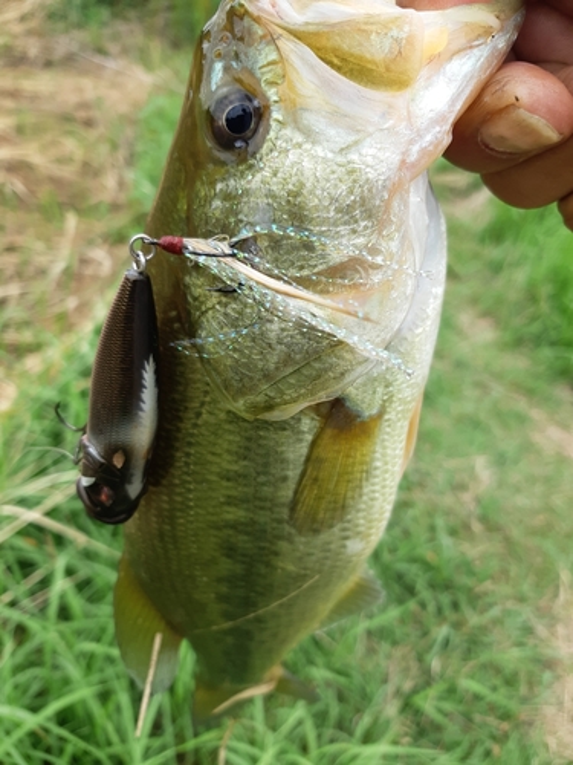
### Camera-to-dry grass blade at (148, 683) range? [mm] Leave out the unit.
291

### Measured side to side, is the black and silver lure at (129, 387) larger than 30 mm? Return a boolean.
False

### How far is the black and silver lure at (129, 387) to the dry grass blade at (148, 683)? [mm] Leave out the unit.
97

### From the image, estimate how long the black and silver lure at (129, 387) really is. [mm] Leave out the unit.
65

